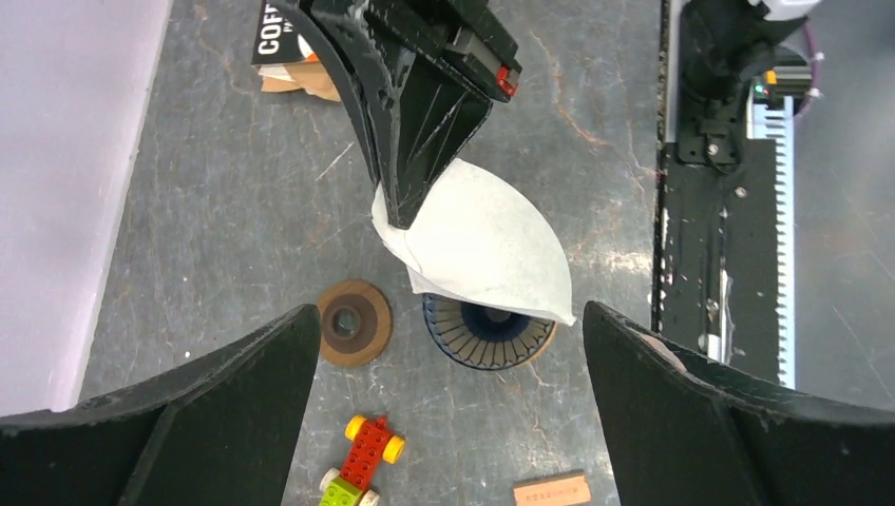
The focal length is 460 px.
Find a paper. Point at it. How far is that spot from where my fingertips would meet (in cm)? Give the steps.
Where the fingertips would meet: at (448, 311), depth ≈ 14.9 cm
Paper: at (479, 252), depth ≈ 23.4 cm
Ahead = object depth - fingertip depth = 23.4 - 14.9 = 8.5 cm
Right of the fingertips ≈ 1.5 cm
Down from the fingertips ≈ -2.0 cm
Straight-line distance = sqrt(ahead^2 + right^2 + down^2) = sqrt(8.5^2 + 1.5^2 + (-2.0)^2) = 8.9 cm
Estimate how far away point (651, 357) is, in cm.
9.6
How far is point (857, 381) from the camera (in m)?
0.434
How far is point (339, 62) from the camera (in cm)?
18.2
